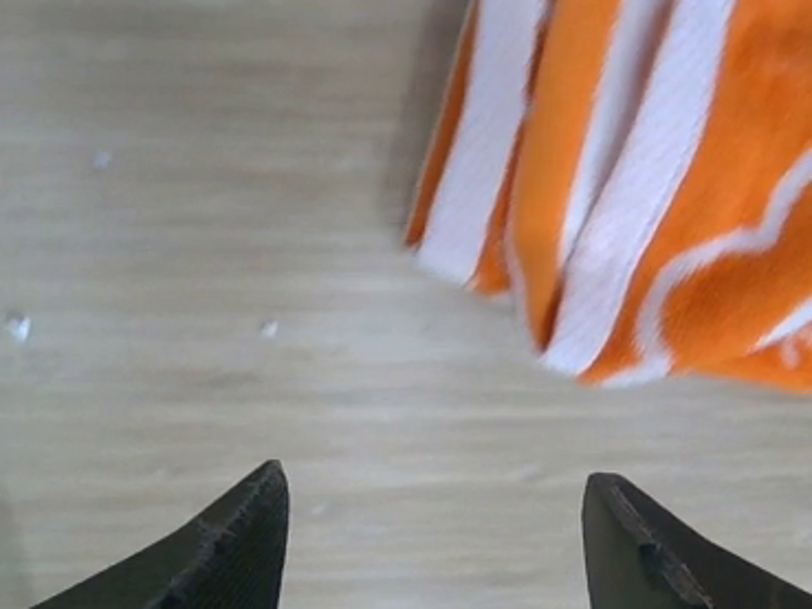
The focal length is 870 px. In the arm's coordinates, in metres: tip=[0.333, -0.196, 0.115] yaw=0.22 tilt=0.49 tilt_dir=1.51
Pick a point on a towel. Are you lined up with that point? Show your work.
Towel: at (799, 122)
Spot straight below the gripper: (392, 304)
Offset right in the image ≈ 0.101 m
Offset up in the image ≈ 0.051 m
Image right, in the arm's axes = (cos(yaw), sin(yaw)) = (cos(0.22), sin(0.22)) = (0.976, 0.218)
Image up, in the arm's axes = (-sin(yaw), cos(yaw)) = (-0.218, 0.976)
Move = offset right · image right + offset up · image up = 0.101 · (0.976, 0.218) + 0.051 · (-0.218, 0.976) = (0.087, 0.072) m
Goal = tip + move = (0.333, -0.196) + (0.087, 0.072) = (0.420, -0.124) m
Distance to move = √(0.087² + 0.072²) = 0.113 m
Lined up (within 0.02 m)? 0.113 ≥ 0.02, so no
